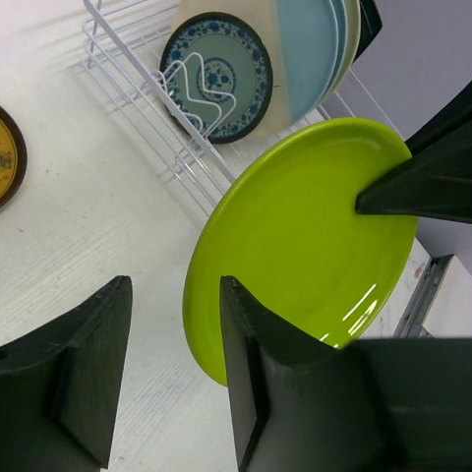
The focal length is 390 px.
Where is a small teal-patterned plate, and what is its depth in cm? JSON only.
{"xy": [236, 59], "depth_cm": 44.7}
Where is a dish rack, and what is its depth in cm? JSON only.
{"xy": [122, 71], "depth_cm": 49.6}
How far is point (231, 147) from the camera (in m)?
0.546
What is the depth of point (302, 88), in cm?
44.9
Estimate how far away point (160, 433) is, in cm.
38.6
